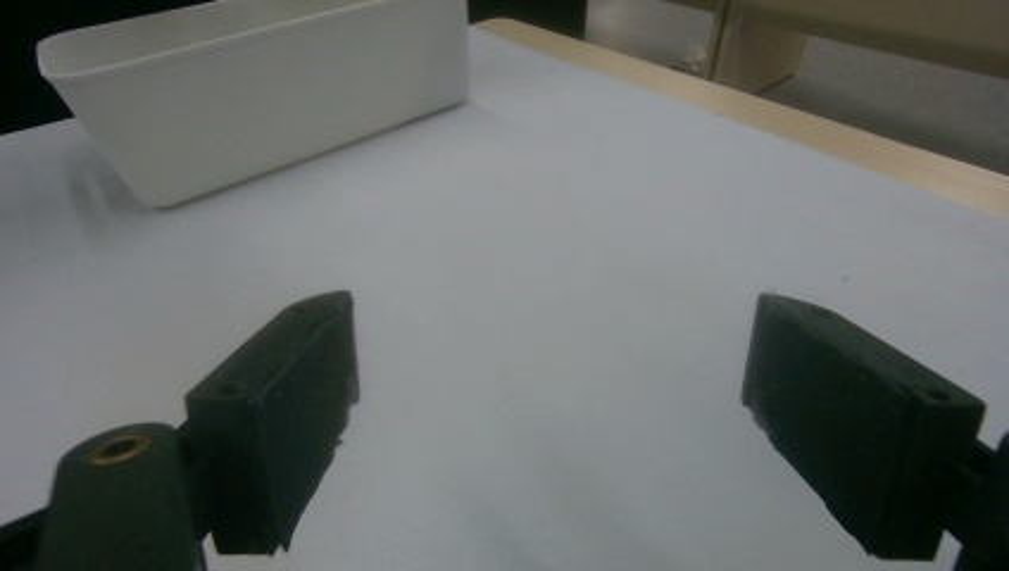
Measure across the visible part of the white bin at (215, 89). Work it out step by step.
True size ≈ 25.8 cm
Edge pixels: (85, 125), (465, 48)
Apparent size = √((465 - 85)² + (125 - 48)²) = 388 px
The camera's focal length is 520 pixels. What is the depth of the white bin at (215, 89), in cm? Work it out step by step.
Distance from the camera = focal length · true size / apparent size = 520 · 25.8 / 388 = 34.6 cm
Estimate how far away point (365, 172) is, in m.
0.37
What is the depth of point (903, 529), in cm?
6.7
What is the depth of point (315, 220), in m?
0.33
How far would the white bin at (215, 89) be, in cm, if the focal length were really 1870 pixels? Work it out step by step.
Distance from the camera = focal length · true size / apparent size = 1870 · 25.8 / 388 = 124.3 cm
